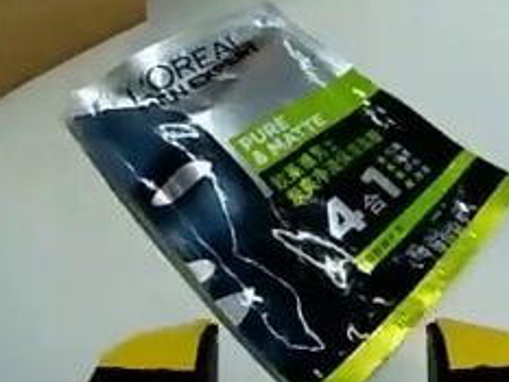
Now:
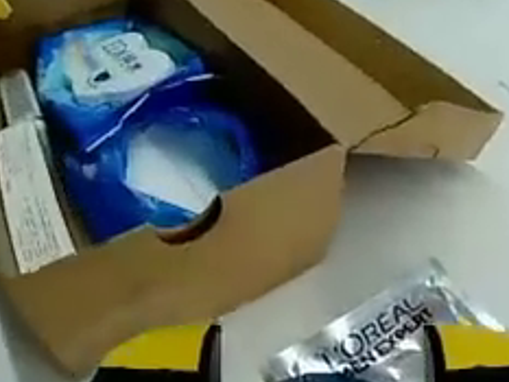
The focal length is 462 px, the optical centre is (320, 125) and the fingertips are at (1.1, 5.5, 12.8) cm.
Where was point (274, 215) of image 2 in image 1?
out of view
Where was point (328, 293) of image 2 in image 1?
[143, 41]
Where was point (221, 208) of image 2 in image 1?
out of view
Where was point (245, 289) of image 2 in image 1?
[53, 34]
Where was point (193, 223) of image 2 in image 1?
out of view
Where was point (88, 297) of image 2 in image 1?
out of view
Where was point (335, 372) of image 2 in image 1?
[139, 106]
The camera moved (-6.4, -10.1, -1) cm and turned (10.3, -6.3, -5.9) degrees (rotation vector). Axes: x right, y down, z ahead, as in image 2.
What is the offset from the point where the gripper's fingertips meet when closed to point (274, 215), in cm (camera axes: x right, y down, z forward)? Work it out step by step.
Match in image 1: out of view, so can't triangulate
Depth by eye ~ 19.6 cm
Right of the camera = (x - centre x) * depth / focal length = (274 - 320) * 19.6 / 462 = -2.0 cm
Down from the camera = (y - centre y) * depth / focal length = (215 - 125) * 19.6 / 462 = 3.8 cm
From the fingertips = (right, down, depth) - fingertips = (-2.0, 3.8, 19.6) - (1.1, 5.5, 12.8) = (-3.1, -1.7, 6.8) cm
Between the fingers? no
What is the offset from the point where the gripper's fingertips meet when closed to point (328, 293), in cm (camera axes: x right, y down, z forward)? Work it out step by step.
Match in image 1: (143, 41)
Lens distortion: too large to triangulate
Depth by eye ~ 24.1 cm
Right of the camera ~ 0.5 cm
Down from the camera ~ 9.2 cm
From the fingertips = (right, down, depth) - fingertips = (0.5, 9.2, 24.1) - (1.1, 5.5, 12.8) = (-0.6, 3.7, 11.3) cm
Between the fingers? no
